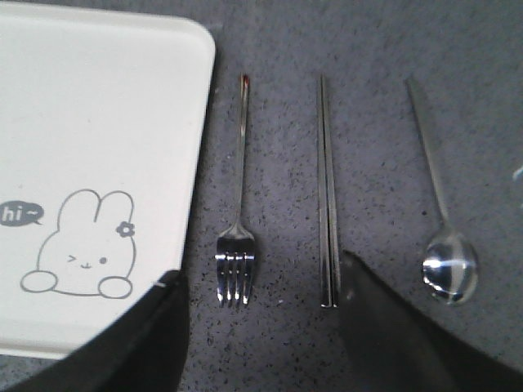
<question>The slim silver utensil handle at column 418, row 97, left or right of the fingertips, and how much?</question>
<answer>Should be 12.4 centimeters right.</answer>
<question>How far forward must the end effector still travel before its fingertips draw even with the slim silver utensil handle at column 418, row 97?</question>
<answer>Around 23.4 centimeters forward.</answer>
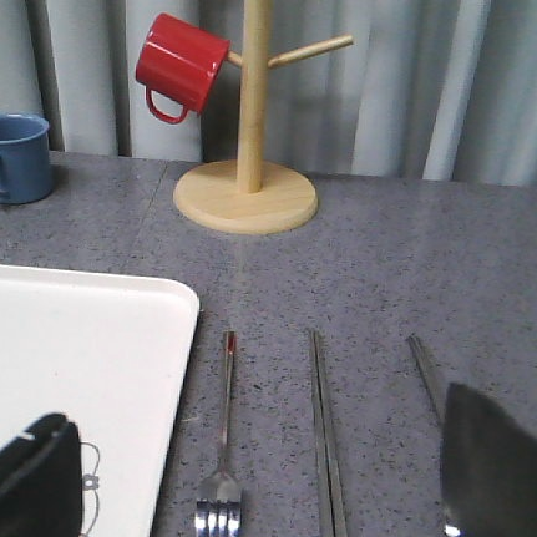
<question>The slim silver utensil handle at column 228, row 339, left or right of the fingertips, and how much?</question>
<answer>Should be 2.4 centimeters left.</answer>
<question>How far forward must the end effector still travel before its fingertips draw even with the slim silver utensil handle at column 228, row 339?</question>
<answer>Around 30.8 centimeters forward.</answer>
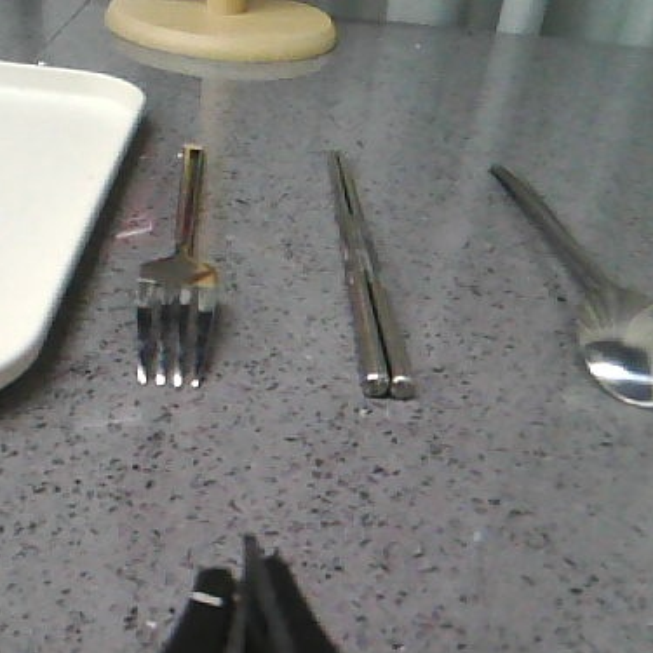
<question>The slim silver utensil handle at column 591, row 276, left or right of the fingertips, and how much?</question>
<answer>Should be 12.1 centimeters right.</answer>
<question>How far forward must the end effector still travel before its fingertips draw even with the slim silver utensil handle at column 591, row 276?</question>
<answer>Around 20.1 centimeters forward.</answer>
